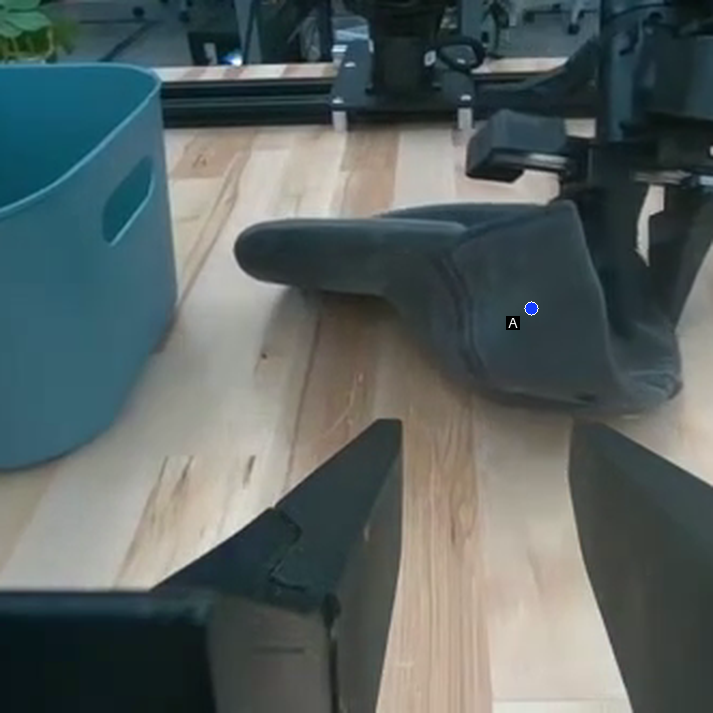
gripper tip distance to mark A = 16.0 cm
